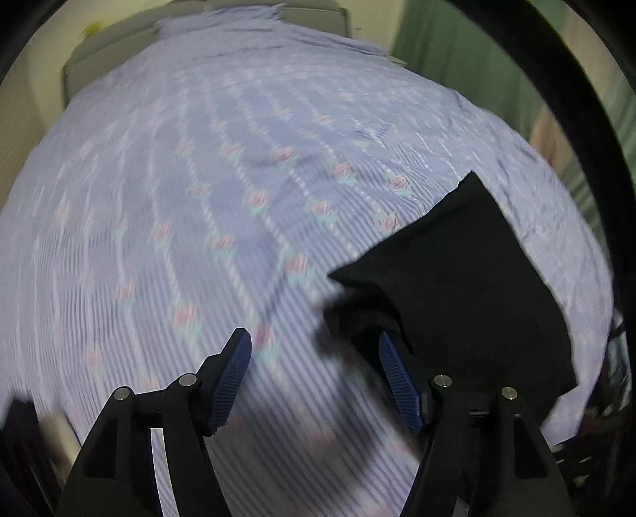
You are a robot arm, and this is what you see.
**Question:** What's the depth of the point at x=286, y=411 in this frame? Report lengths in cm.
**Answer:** 16.4 cm

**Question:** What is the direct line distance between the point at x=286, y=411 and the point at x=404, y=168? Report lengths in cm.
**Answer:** 33.4 cm

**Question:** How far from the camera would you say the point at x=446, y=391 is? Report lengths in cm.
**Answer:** 6.6 cm

